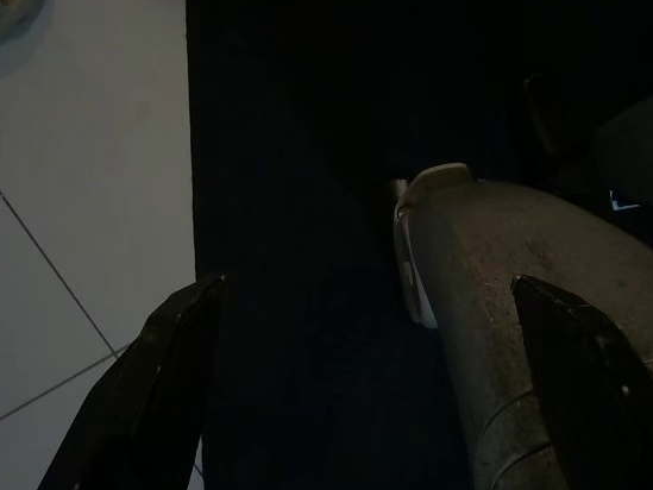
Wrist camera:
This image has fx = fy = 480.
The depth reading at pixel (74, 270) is 61 cm.
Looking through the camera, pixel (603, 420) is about 7 cm away.
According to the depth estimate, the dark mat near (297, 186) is 60 cm from the camera.
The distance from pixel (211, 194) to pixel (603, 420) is 56 cm.
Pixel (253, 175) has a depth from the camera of 60 cm.
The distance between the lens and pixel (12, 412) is 62 cm.
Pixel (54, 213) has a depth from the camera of 61 cm.
